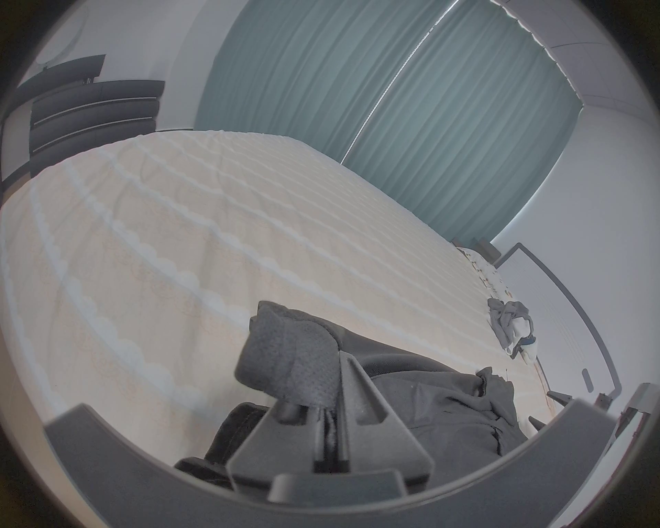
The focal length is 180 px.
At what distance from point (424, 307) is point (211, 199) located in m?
0.407

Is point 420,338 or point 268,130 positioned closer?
point 420,338

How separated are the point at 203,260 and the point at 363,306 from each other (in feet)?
0.654

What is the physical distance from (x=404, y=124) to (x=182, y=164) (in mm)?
1543

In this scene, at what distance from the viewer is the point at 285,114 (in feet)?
4.001

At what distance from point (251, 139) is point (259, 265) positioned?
63.3 cm

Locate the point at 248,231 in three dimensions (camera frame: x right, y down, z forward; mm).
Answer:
(-106, -42, 218)

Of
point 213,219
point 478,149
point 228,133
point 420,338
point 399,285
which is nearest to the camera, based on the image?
point 213,219

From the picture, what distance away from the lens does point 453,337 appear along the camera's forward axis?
302 mm

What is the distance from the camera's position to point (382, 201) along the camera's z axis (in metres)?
0.879

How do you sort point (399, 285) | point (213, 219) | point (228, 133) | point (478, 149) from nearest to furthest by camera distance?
point (213, 219)
point (399, 285)
point (228, 133)
point (478, 149)

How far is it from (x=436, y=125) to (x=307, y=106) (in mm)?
1060

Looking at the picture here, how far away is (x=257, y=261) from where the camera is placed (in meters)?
0.196

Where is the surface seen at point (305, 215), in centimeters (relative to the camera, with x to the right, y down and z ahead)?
(-4.5, -9.0, 32.4)

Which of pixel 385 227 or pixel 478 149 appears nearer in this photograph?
pixel 385 227

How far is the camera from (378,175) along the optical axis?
1402mm

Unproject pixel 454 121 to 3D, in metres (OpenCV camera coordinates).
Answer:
(1.004, -1.145, 1.004)

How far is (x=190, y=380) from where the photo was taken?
9.0 cm

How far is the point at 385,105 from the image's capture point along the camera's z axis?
3.509ft

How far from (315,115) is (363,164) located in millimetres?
572

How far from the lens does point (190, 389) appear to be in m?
0.085

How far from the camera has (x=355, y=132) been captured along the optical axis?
1.234 metres

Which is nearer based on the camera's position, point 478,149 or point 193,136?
point 193,136
